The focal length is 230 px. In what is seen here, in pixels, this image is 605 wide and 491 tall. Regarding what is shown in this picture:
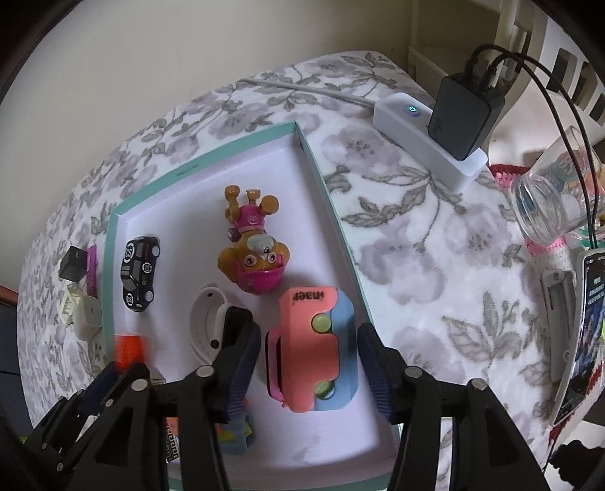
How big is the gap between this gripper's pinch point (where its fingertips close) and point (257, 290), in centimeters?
4.2

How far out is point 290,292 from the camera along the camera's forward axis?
0.413 feet

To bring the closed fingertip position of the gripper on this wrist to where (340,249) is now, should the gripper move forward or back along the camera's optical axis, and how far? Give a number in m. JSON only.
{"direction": "forward", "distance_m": 0.038}

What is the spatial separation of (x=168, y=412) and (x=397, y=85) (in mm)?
378

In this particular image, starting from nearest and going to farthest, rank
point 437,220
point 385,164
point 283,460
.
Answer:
point 283,460 → point 437,220 → point 385,164

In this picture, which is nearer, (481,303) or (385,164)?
(481,303)

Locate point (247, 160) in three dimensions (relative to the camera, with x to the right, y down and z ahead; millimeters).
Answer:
(-59, -104, 207)

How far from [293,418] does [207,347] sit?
0.08 meters

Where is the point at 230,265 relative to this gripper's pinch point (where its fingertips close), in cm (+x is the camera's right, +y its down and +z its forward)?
(-4.9, -3.7, 1.1)

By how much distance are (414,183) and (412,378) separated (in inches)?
6.51

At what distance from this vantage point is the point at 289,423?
0.456 feet

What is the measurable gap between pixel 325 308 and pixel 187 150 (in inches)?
10.15

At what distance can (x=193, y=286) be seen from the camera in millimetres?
180

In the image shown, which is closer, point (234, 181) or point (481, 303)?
point (481, 303)

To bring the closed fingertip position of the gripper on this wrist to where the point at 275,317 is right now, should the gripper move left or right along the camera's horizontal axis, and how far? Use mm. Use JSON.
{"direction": "left", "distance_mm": 24}

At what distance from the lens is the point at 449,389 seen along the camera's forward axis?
2.69 inches

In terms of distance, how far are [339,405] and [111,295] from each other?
23.2 cm

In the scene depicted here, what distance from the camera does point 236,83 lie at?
0.898ft

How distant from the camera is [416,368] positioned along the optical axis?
7.6cm

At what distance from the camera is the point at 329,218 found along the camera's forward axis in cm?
17.5

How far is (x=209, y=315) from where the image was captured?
16.9cm

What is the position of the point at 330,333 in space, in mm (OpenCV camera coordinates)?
(13, 36, 120)

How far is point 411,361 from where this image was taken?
141 mm

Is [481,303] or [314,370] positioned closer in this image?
[314,370]

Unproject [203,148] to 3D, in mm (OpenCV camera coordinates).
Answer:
(-123, -141, 232)

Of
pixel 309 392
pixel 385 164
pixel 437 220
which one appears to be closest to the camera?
pixel 309 392

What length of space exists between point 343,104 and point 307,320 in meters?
0.24
